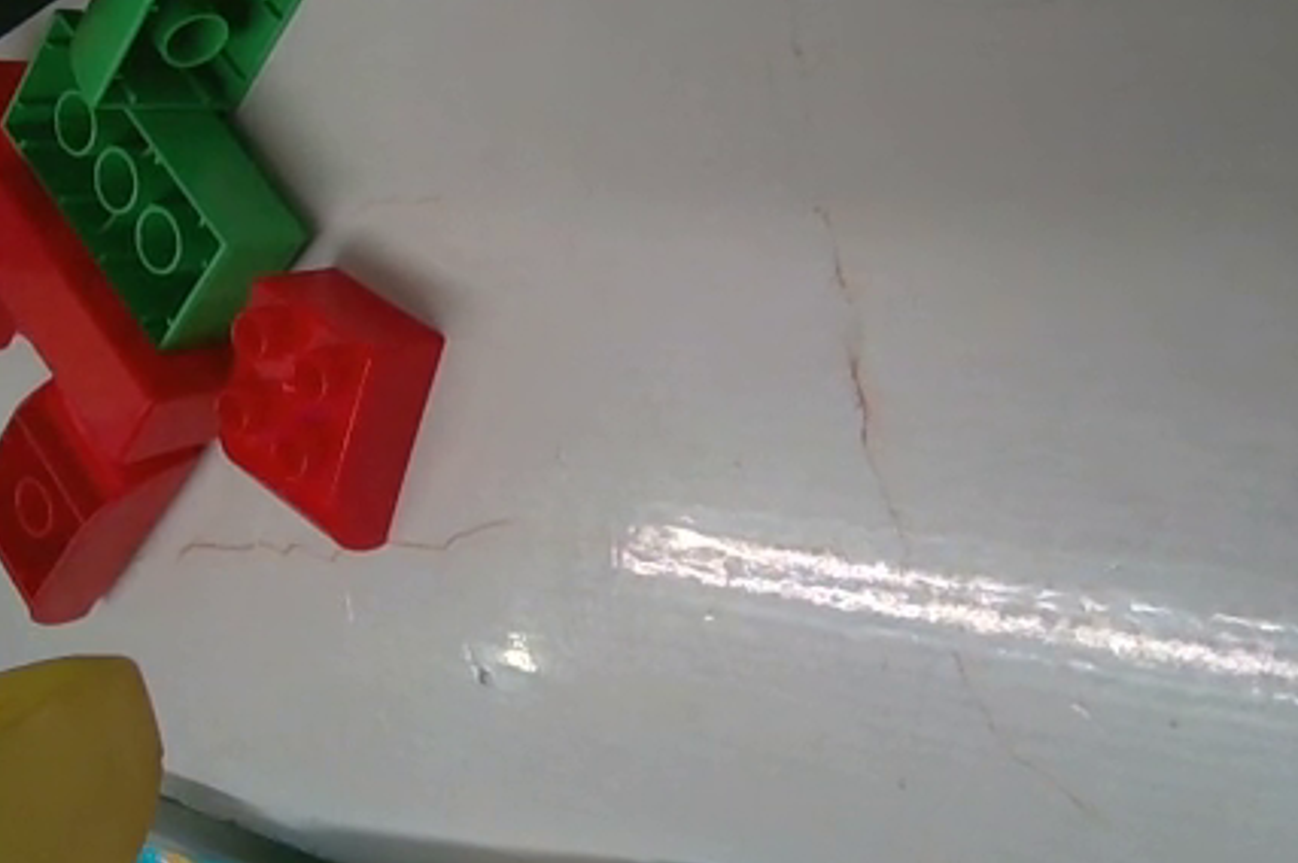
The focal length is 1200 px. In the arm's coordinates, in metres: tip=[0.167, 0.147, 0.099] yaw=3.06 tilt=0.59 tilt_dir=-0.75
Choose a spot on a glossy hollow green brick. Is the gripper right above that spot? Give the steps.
Glossy hollow green brick: pixel (196, 4)
Going straight down, the gripper lands at: (1034, 466)
Offset right in the image ≈ -0.149 m
Offset up in the image ≈ 0.072 m
Image right, in the arm's axes = (cos(yaw), sin(yaw)) = (cos(3.06), sin(3.06)) = (-0.997, 0.082)
Image up, in the arm's axes = (-sin(yaw), cos(yaw)) = (-0.082, -0.997)
Move = offset right * image right + offset up * image up = -0.149 * (-0.997, 0.082) + 0.072 * (-0.082, -0.997) = (0.143, -0.084) m
Target = tip + move = (0.167, 0.147) + (0.143, -0.084) = (0.310, 0.063) m
Distance to move = sqrt(0.143^2 + (-0.084)^2) = 0.166 m
Lined up (within 0.02 m)? 0.166 >= 0.02, so no
